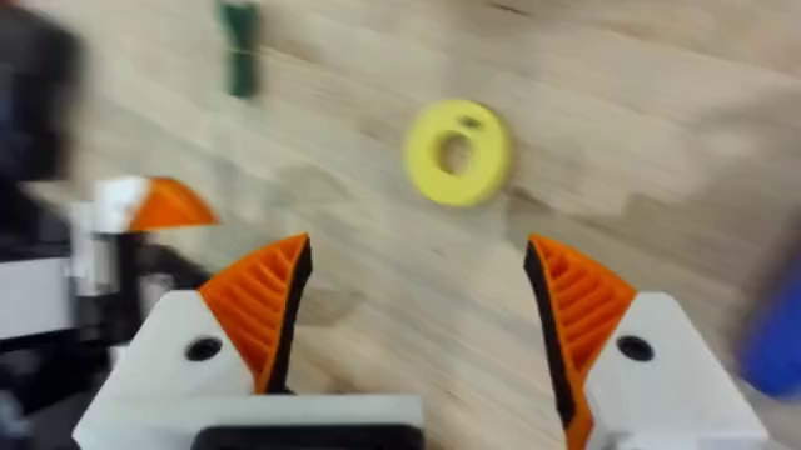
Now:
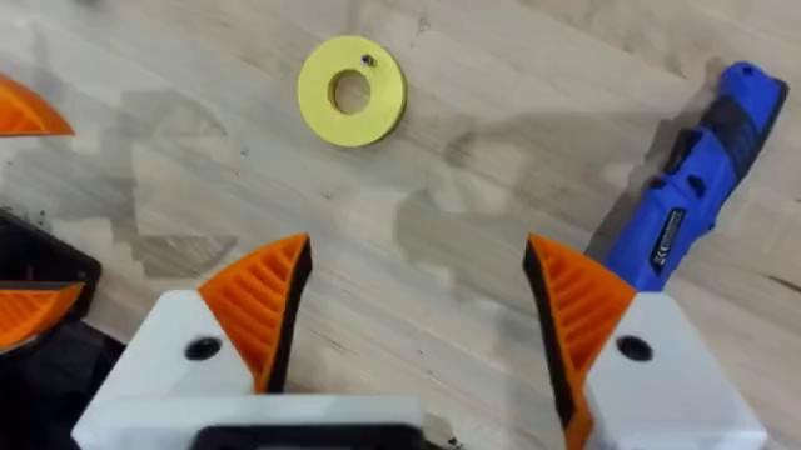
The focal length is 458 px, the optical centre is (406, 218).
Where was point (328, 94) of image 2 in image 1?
[435, 157]
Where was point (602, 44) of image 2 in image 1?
[739, 70]
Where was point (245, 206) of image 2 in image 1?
[370, 264]
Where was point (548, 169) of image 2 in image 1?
[681, 219]
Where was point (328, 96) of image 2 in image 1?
[435, 159]
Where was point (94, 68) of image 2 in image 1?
[255, 151]
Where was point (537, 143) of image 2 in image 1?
[664, 190]
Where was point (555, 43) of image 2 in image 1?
[676, 77]
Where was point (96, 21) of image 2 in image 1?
[256, 114]
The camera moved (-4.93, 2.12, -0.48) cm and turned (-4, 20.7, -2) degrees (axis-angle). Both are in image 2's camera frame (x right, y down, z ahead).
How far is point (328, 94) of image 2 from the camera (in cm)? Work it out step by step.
Match in image 1: (435, 157)
Lens distortion: small
With the camera's turn undone = (435, 157) rotated by (4, -20.7, 2) degrees = (267, 118)
Parallax in x = 267 - 328 = -61 px
Pixels from centre = 267 - 406 = -139 px
Depth = (focal length * move right - pixels from centre * move ahead) / parallax = (458 * (-4.93) - (-139) * (-0.48)) / (-61) = (-2257.94 - 66.72) / (-61) = -2324.66 / (-61) = 38.1 cm
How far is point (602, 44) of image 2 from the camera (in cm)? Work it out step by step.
Match in image 1: (739, 70)
Lens distortion: small
With the camera's turn undone = (739, 70) rotated by (4, -20.7, 2) degrees = (540, 69)
Parallax in x = 540 - 602 = -62 px
Pixels from centre = 540 - 406 = 134 px
Depth = (focal length * move right - pixels from centre * move ahead) / parallax = (458 * (-4.93) - 134 * (-0.48)) / (-62) = (-2257.94 - (-64.32)) / (-62) = -2193.62 / (-62) = 35.4 cm
